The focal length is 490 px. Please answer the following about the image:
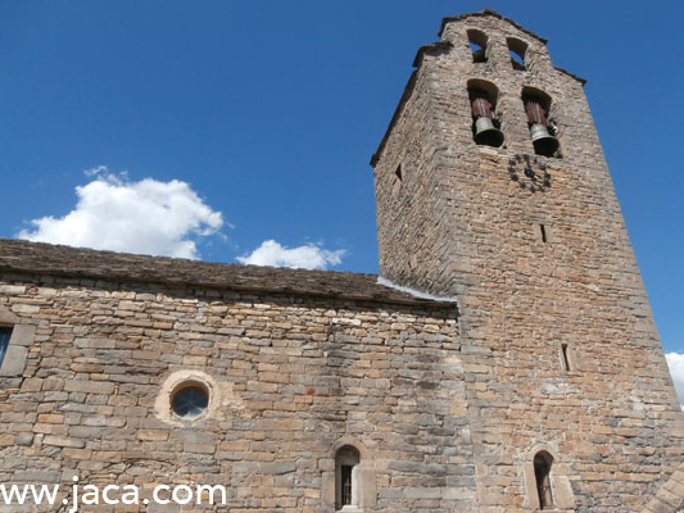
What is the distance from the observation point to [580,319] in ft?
26.7

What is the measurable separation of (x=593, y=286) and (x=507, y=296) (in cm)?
181

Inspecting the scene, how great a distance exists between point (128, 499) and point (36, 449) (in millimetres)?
1243

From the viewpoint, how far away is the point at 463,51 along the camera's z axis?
11.3 metres

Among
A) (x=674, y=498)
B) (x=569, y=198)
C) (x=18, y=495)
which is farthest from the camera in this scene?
(x=569, y=198)

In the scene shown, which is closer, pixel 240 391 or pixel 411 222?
pixel 240 391

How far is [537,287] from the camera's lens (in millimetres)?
8317

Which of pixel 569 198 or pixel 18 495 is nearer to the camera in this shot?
pixel 18 495

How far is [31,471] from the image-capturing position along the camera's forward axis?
5.68 meters

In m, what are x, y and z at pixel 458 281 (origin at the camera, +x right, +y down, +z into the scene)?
(1.94, 0.42, 8.02)

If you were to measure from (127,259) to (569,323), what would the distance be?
7569 millimetres

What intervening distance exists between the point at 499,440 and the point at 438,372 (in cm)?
123

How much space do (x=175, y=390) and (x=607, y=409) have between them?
6.35 meters

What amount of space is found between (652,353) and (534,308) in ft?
7.09

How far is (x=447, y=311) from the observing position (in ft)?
25.5

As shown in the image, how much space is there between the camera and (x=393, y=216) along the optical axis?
11.6m

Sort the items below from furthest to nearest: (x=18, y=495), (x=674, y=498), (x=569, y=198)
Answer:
(x=569, y=198) > (x=674, y=498) > (x=18, y=495)

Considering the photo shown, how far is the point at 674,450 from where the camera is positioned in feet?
23.8

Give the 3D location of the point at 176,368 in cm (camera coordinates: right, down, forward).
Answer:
(-223, 151, 658)

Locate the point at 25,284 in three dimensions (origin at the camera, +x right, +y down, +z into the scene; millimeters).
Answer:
(-4371, 382, 6785)

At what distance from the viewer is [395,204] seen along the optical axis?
37.8ft

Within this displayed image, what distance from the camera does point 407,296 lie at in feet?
26.0
